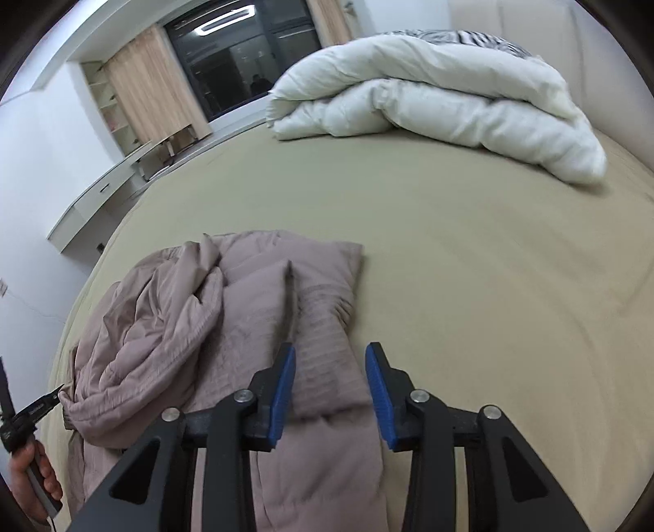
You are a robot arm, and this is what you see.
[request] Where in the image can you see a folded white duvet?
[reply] (441, 106)
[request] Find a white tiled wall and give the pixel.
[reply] The camera can't see the white tiled wall from here.
